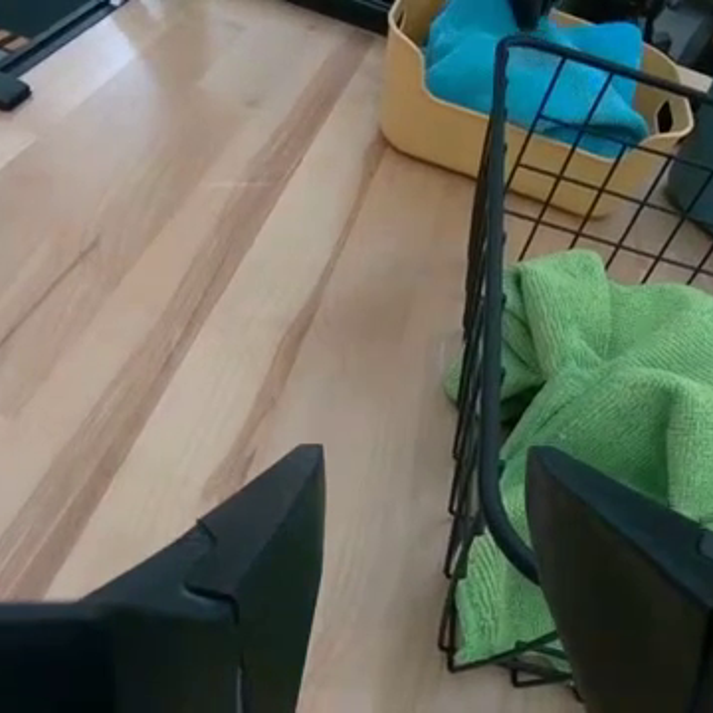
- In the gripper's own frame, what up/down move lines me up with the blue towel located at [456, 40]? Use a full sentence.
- The TCP, moving up or down in the gripper frame to center on the blue towel located at [456, 40], needs to go 4 in up.
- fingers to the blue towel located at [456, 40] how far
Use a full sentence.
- The separation between the fingertips and the blue towel located at [456, 40] measures 15 in.
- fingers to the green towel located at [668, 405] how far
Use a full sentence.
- The separation between the fingertips and the green towel located at [668, 405] measures 6 in.
